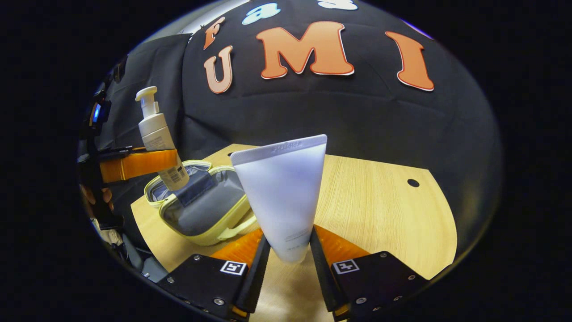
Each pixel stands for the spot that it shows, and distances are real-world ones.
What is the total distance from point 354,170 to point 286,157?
0.49 m

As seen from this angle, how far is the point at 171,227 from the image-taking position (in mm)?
246

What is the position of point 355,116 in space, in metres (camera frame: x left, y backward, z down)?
(-0.257, -0.453, -0.241)

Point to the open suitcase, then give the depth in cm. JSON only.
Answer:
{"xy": [201, 210], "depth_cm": 35.5}

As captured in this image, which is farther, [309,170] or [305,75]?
[305,75]

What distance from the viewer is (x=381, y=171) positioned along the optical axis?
465 millimetres

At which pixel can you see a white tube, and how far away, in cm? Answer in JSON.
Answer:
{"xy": [284, 192], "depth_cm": 8.1}

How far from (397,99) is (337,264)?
55.8 cm

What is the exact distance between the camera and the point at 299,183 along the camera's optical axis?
8.1 centimetres

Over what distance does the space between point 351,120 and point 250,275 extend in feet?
1.87

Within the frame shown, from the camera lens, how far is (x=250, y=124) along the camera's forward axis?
67.9cm

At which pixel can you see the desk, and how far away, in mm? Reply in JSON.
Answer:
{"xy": [380, 201], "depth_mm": 344}

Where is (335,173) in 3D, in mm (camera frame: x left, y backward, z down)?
(-175, -493, -7)

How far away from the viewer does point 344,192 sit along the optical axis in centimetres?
40.4

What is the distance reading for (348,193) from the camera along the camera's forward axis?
395mm

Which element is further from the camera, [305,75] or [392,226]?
[305,75]

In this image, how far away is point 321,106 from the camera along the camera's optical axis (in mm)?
482

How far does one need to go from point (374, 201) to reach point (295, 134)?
0.44 metres

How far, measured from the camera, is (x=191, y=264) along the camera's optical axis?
0.06 metres

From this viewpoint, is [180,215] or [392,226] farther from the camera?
[180,215]
